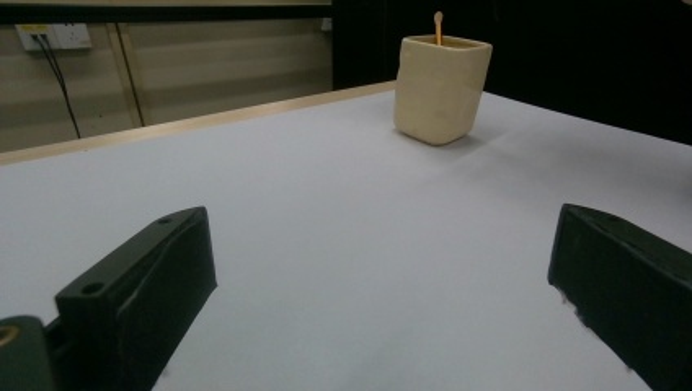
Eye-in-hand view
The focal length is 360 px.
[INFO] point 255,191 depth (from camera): 314 millimetres.
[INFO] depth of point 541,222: 297 millimetres.
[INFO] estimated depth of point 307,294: 218 millimetres.
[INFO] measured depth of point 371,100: 563 millimetres.
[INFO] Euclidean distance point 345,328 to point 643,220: 290 millimetres.
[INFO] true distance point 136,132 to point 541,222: 479 millimetres.
